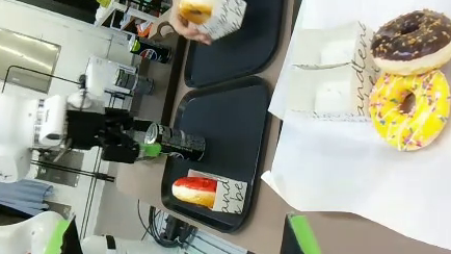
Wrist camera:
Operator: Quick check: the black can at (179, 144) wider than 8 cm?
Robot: No
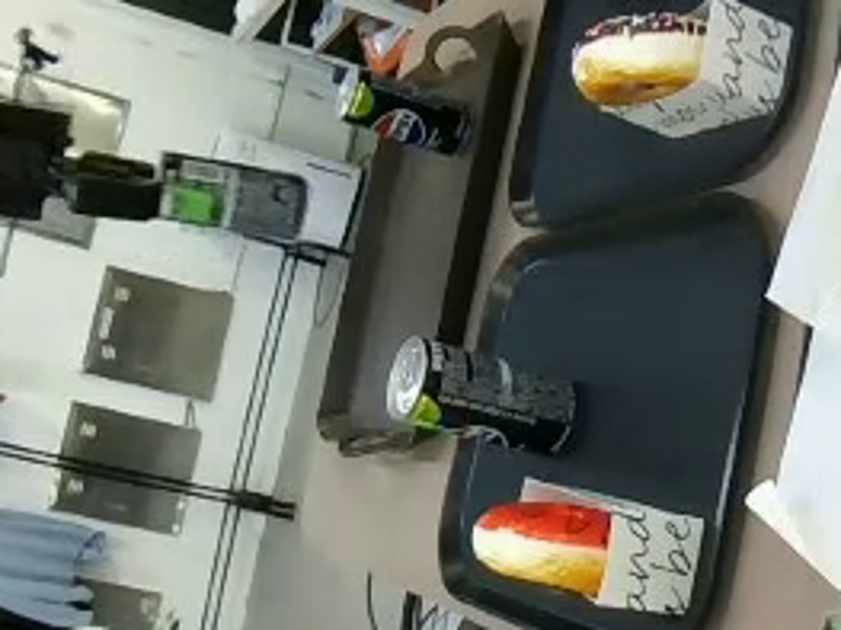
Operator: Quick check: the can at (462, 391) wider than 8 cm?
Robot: No
